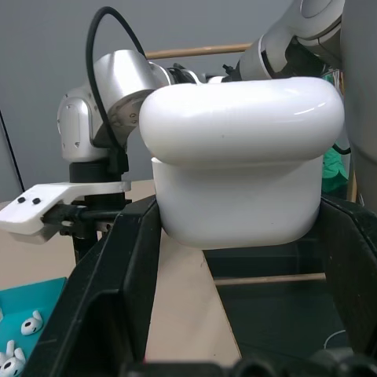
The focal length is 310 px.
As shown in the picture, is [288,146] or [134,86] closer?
[288,146]

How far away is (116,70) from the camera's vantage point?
0.271m

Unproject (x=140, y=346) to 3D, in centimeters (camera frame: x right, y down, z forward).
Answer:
(-1.1, 3.6, 7.0)

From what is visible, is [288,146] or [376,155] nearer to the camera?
[288,146]

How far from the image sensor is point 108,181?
0.296 metres

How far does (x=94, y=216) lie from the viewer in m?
0.258

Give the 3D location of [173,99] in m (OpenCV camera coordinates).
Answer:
(-0.003, -0.022, 0.076)

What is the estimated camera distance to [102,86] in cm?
27.3

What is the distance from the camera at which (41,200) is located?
0.798 feet

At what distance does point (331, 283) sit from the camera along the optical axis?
83mm

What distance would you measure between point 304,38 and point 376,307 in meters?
0.258

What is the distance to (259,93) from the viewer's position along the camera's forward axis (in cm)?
7.4

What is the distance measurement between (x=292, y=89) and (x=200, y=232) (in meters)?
0.048

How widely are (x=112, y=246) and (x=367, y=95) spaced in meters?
0.205

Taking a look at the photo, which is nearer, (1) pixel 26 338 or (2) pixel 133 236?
(2) pixel 133 236

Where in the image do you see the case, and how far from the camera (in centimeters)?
(238, 157), 7.7 centimeters

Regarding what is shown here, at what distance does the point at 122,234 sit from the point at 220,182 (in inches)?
1.21

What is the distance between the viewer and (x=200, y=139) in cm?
7.5
